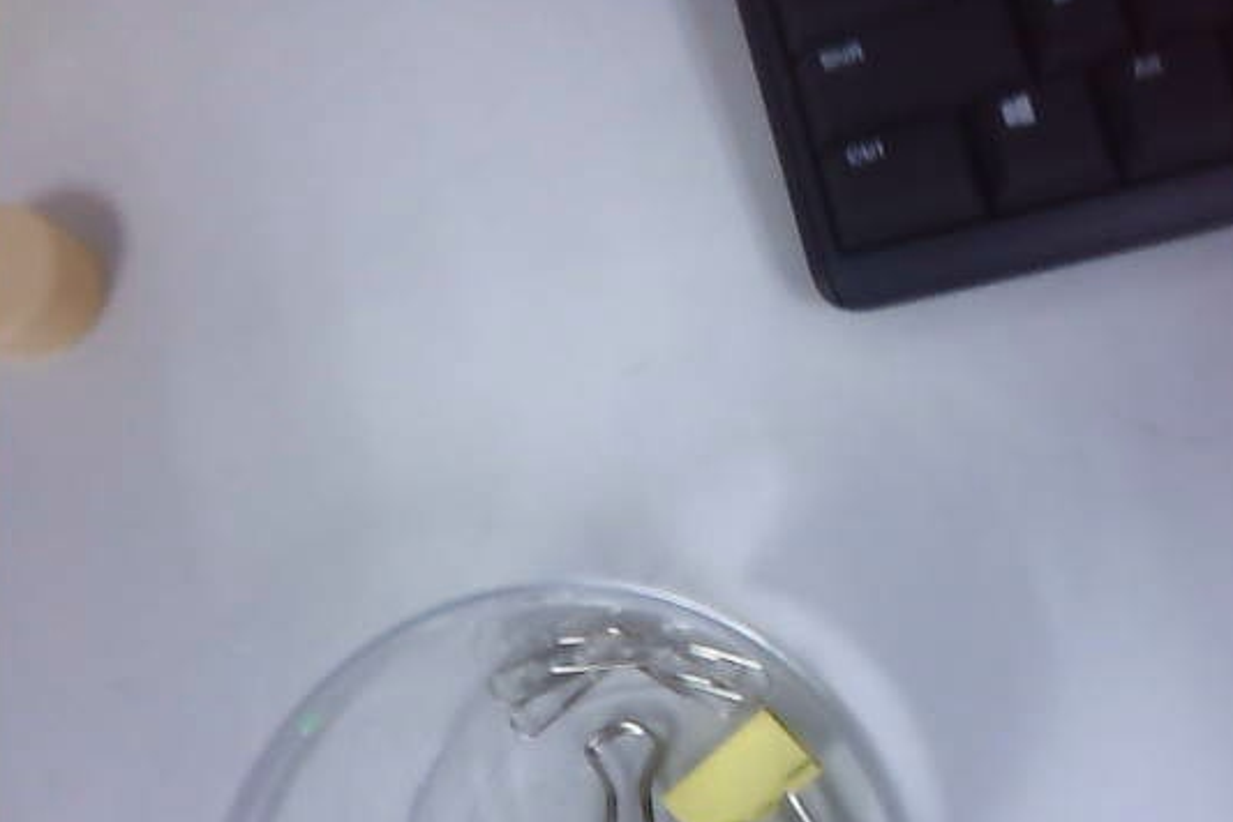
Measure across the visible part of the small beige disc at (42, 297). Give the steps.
True span ≈ 3.2 cm
Endpoints: (42, 211), (42, 354)
Span in pixels = 354 − 211 = 143 px
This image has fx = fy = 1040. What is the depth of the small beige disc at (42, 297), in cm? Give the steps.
Depth = focal length × true span / span in pixels = 1040 × 3.2 / 143 = 23.3 cm
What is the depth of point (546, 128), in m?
0.22
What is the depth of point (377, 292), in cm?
22.1
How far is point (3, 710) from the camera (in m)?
0.22
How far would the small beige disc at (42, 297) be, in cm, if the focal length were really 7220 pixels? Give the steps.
Depth = focal length × true span / span in pixels = 7220 × 3.2 / 143 = 161.6 cm
